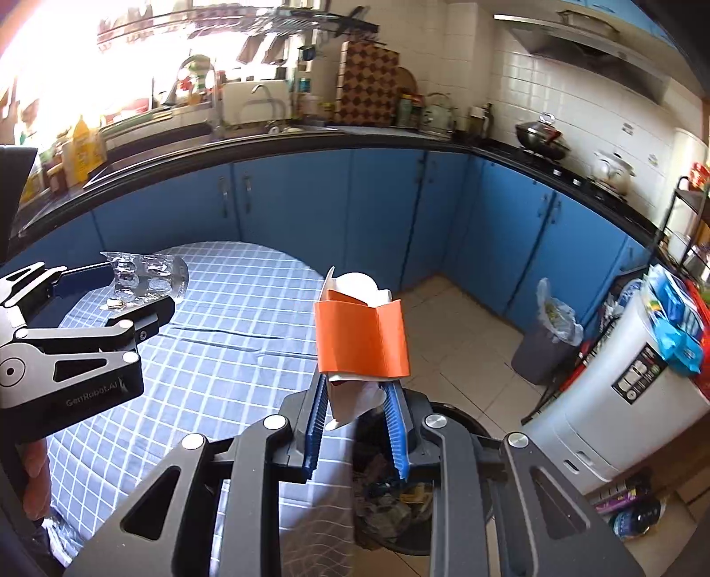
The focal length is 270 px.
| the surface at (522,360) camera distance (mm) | 1032 |
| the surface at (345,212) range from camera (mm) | 882 |
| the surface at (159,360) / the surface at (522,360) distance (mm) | 1262 |
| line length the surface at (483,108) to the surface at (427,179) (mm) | 871 |
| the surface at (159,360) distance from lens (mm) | 293 |
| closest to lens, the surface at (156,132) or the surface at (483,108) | surface at (156,132) |
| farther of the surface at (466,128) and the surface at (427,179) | surface at (466,128) |
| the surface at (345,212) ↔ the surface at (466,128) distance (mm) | 1090 |
